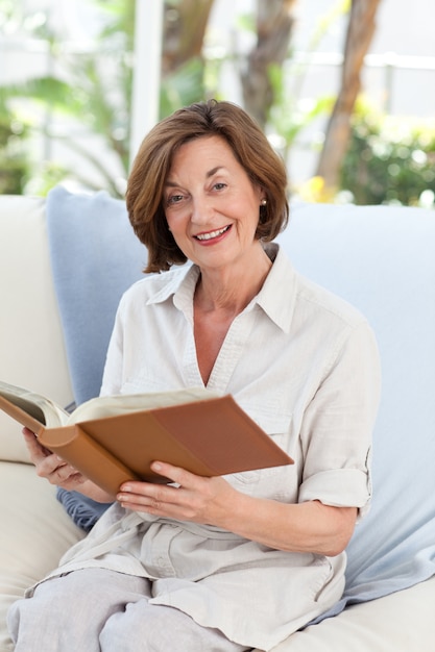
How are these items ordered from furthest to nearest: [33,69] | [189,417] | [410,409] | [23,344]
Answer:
1. [33,69]
2. [23,344]
3. [410,409]
4. [189,417]

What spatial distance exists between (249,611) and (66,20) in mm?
11349

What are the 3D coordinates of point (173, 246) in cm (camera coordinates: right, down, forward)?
(-8, -15, 272)

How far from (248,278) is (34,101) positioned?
8.02m

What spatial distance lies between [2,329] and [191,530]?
1.11 meters

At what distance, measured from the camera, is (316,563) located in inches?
91.2

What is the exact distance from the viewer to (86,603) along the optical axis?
2163mm

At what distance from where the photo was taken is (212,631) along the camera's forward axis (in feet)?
6.97

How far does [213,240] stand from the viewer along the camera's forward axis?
242cm

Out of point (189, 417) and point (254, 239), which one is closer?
point (189, 417)

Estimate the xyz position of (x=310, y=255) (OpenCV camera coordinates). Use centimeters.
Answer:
(19, -14, 301)

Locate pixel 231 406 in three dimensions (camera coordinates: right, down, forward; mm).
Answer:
(16, 93, 1701)

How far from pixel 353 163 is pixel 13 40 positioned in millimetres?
3385

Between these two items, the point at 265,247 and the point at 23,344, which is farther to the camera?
the point at 23,344

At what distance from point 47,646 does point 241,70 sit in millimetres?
10328

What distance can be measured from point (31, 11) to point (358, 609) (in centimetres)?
1089

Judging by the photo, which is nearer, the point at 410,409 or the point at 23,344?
the point at 410,409

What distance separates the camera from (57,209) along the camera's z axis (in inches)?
134

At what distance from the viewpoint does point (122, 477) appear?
202 centimetres

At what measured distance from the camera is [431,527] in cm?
259

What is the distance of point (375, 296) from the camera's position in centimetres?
288

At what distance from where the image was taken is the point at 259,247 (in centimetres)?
254

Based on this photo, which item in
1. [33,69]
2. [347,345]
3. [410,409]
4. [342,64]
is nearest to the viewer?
[347,345]
